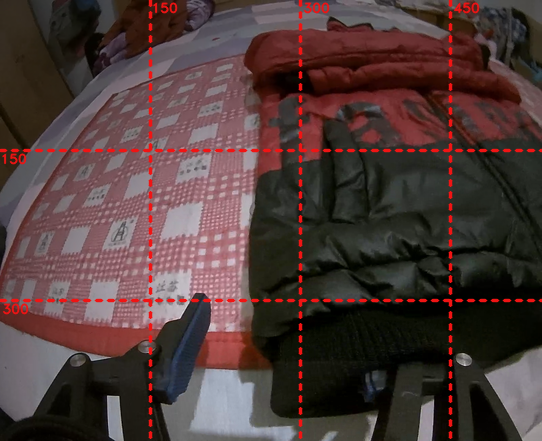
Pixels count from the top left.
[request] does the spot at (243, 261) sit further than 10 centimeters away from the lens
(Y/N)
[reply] Y
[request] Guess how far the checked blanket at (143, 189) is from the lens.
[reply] Roughly 20.7 centimeters from the viewpoint.
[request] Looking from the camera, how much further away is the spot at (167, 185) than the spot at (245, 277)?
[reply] Around 5.9 centimeters, I think.
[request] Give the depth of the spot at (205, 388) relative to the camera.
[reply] 10.9 centimeters, roughly.
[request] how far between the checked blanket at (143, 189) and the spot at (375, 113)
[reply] About 25.1 centimeters, straight-line.
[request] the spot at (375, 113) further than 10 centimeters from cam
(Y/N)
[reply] Y
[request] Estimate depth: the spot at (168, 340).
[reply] Depth: 7.2 centimeters.
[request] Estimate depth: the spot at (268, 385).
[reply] I'd estimate 10.6 centimeters.
